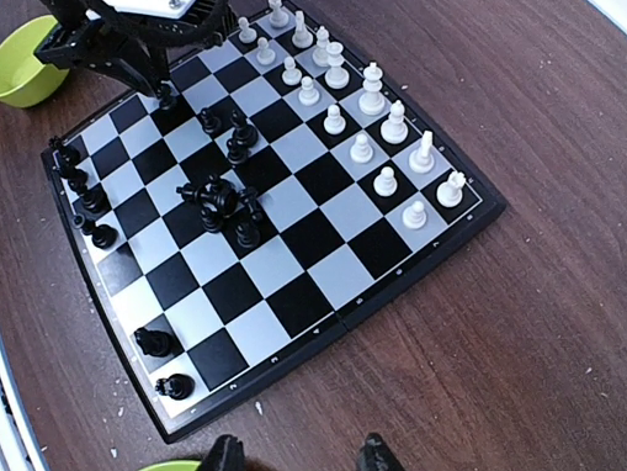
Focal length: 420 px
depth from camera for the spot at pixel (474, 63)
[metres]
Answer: 0.336
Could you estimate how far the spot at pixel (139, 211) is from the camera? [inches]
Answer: 11.6
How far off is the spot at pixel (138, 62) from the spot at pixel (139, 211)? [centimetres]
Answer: 11.2
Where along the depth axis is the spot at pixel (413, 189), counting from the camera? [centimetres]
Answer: 28.3
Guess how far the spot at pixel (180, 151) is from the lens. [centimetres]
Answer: 30.9
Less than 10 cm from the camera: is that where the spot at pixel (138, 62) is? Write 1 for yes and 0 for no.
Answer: 0
